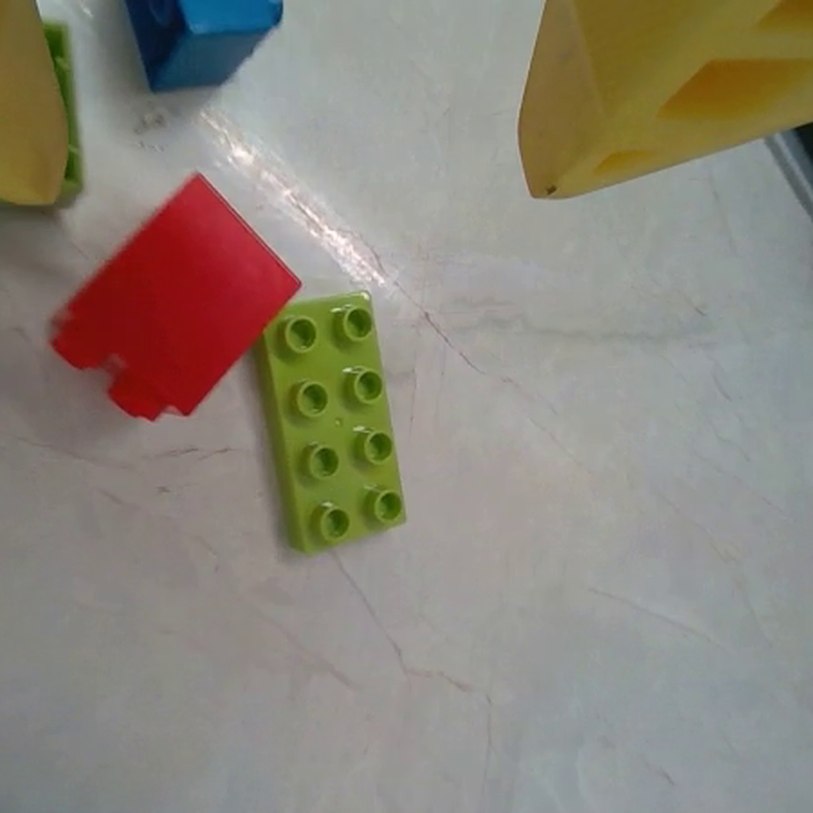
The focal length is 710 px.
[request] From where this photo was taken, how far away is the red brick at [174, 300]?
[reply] From the look of it, the red brick at [174, 300] is 14.0 centimeters from the camera.
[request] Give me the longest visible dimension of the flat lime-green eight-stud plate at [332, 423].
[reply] In the real world, the longest dimension of the flat lime-green eight-stud plate at [332, 423] is about 6.2 centimeters.
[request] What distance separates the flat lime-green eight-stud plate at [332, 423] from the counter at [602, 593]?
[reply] The 3D distance between the flat lime-green eight-stud plate at [332, 423] and the counter at [602, 593] comes to 12.7 centimeters.
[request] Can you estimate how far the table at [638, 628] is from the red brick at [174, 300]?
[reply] The red brick at [174, 300] and the table at [638, 628] are 20.6 centimeters apart.
